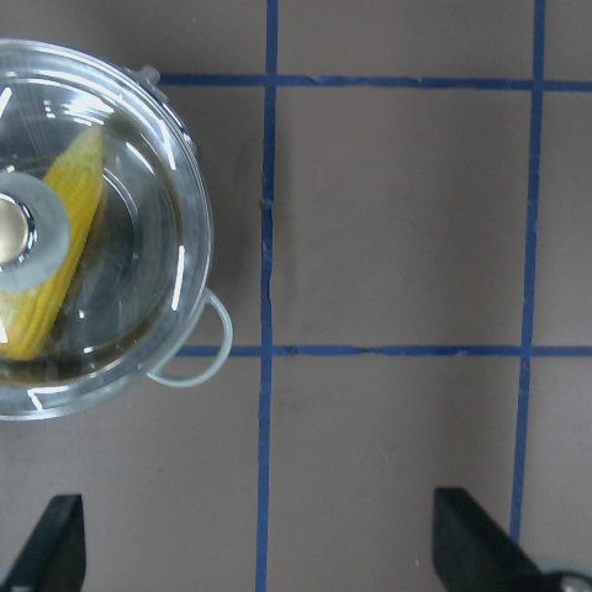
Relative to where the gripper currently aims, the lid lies 0.117 m left and 0.089 m up.
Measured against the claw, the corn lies left.
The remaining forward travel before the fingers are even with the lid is 0.157 m.
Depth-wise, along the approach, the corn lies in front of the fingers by 0.254 m.
